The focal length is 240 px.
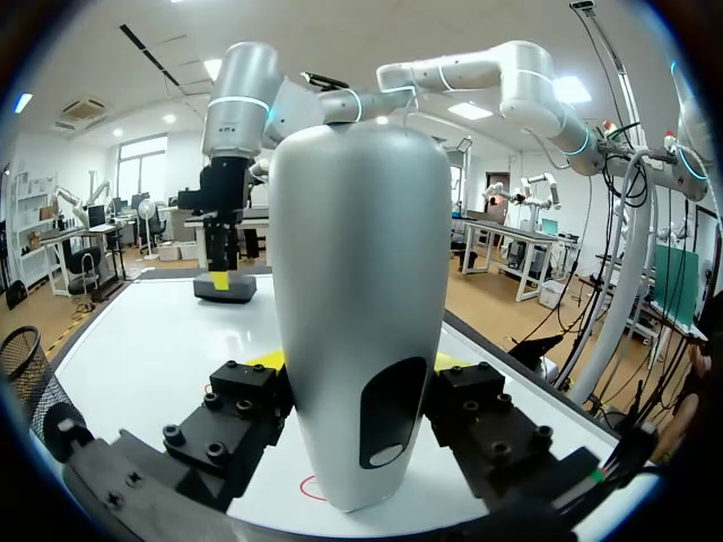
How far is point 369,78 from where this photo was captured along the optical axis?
8.392ft

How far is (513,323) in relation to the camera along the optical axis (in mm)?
1819

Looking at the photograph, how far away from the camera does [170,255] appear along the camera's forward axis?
2769 mm

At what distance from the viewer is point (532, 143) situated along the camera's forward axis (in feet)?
12.349

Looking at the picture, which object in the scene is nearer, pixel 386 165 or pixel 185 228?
pixel 386 165

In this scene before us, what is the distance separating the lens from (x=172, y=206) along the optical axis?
131.80 inches

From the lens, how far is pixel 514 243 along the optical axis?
314.3cm

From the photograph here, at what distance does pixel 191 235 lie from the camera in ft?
10.211

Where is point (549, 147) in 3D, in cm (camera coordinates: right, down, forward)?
(407.8, -251.8, 347.9)

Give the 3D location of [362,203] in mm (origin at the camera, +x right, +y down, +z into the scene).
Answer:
(0, -15, 57)

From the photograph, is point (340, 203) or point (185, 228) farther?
point (185, 228)

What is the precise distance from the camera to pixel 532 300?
231.4 cm

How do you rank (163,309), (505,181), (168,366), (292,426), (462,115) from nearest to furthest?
(292,426), (168,366), (163,309), (462,115), (505,181)

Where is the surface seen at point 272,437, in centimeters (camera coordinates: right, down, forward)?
(-3.4, 6.6, 6.9)

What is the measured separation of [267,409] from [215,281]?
282 millimetres

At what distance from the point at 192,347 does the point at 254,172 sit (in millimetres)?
1552

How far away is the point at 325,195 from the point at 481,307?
2449 millimetres

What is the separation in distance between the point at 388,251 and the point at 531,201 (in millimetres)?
3688

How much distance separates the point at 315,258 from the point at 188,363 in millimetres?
253

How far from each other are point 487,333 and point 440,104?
139.44 inches

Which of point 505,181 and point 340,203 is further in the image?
point 505,181

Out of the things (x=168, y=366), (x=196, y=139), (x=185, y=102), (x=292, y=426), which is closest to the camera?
(x=292, y=426)

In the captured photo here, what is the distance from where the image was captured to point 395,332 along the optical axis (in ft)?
0.215
